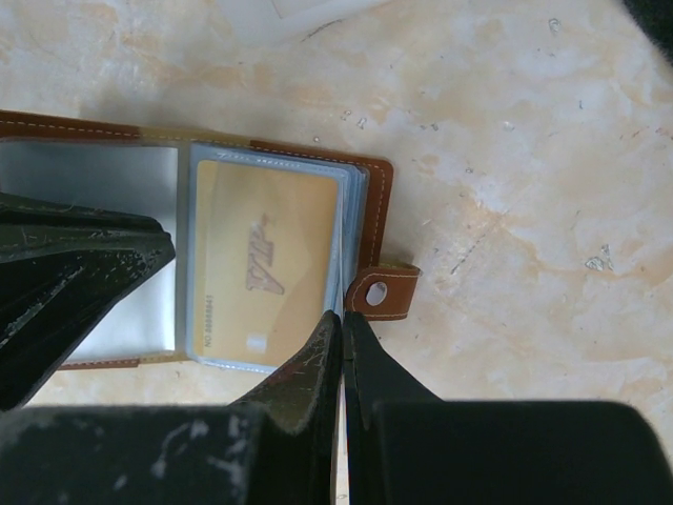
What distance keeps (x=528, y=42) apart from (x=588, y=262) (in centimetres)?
9.2

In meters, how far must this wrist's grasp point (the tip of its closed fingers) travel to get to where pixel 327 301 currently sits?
0.040

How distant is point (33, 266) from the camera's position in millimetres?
131

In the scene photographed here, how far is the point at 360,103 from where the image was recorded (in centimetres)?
17.6

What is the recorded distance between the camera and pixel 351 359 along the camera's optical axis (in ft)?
0.327

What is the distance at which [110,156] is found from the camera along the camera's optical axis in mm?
170

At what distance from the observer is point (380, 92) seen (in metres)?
0.174

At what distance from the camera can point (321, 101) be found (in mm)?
177

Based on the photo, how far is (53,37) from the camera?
0.179 meters

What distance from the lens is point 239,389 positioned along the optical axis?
222 millimetres

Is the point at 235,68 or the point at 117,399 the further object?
the point at 117,399

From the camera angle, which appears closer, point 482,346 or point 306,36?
point 306,36

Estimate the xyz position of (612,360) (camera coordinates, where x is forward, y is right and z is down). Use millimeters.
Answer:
(199, 126, 49)

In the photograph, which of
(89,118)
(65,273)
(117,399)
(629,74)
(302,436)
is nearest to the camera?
(302,436)

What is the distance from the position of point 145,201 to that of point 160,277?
31 millimetres

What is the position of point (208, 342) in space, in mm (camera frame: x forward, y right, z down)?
(200, -55, 39)

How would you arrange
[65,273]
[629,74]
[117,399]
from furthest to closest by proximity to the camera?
[117,399] > [629,74] > [65,273]

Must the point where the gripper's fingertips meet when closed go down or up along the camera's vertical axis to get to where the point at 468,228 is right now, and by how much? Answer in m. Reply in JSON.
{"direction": "up", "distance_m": 0.031}

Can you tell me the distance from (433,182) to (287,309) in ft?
0.261

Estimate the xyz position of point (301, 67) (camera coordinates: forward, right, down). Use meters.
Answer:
(0.174, -0.013, -0.070)

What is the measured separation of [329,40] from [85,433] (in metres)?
0.166

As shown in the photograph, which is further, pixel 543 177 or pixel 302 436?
pixel 543 177

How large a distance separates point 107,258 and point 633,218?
0.649ft

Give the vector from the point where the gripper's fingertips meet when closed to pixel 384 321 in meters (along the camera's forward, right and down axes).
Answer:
(0.053, 0.018, 0.009)

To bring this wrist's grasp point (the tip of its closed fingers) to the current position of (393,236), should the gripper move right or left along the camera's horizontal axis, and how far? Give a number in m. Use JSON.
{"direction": "right", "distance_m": 0.021}

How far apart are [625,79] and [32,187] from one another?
0.221 metres

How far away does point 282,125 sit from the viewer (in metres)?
0.181
